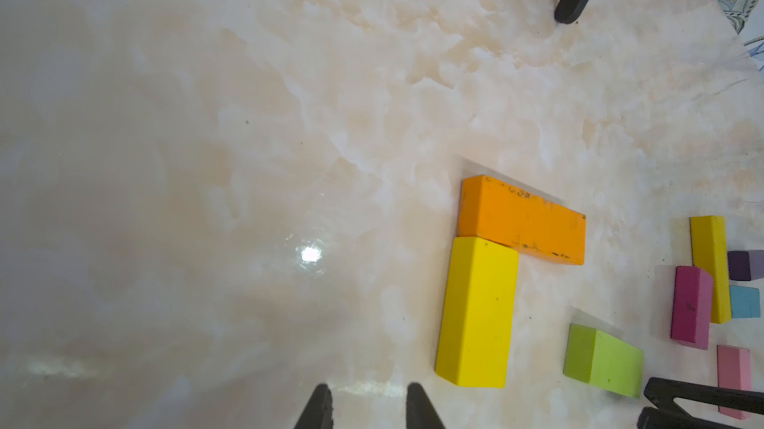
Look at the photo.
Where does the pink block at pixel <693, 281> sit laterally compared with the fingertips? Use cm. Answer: 27cm right.
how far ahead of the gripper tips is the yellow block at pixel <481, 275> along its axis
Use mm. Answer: Roughly 51mm.
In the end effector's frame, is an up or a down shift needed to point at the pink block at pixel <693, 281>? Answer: Down.
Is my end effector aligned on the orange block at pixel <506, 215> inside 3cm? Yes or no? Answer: No.
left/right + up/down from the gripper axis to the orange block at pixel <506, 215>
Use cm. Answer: 6cm right / 3cm up.
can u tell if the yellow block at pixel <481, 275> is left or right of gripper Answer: Right.
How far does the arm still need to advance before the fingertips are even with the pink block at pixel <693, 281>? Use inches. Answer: Roughly 6in.
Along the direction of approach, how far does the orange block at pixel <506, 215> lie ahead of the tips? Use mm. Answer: Roughly 71mm.
